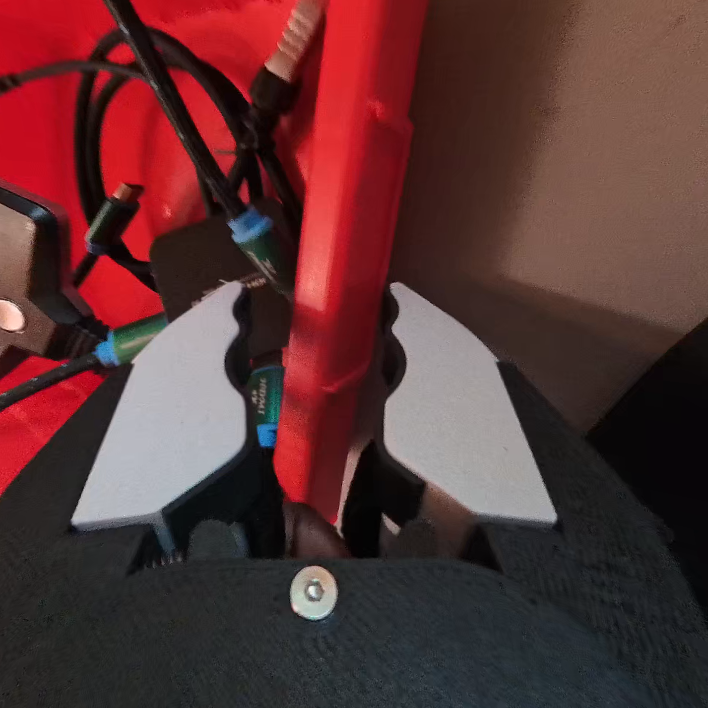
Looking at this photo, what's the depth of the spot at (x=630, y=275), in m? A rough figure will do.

0.12

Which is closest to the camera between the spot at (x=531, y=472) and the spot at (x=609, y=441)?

spot at (x=531, y=472)

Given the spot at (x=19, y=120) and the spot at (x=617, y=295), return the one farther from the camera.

spot at (x=19, y=120)

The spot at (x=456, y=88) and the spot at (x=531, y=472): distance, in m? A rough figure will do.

0.12

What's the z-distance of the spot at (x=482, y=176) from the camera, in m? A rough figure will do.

0.13

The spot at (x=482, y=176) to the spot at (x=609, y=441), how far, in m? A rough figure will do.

0.09

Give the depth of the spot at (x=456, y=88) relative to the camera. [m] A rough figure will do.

0.13

